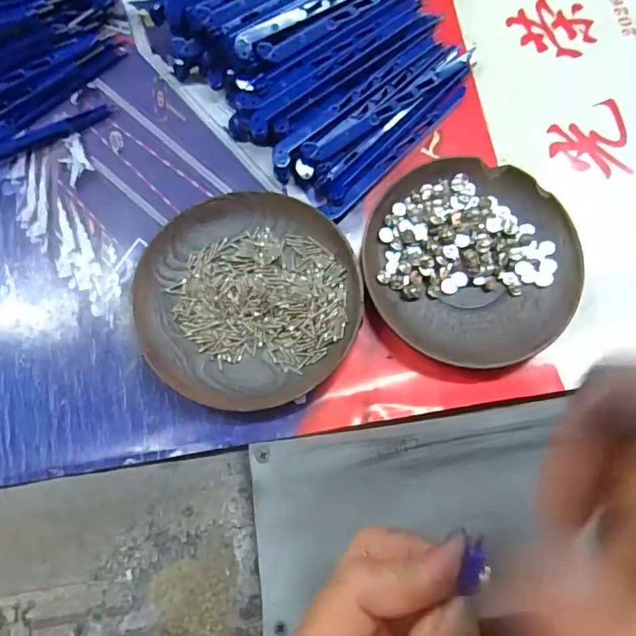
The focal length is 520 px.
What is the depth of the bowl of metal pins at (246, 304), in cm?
27.8
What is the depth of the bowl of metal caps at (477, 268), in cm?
28.2
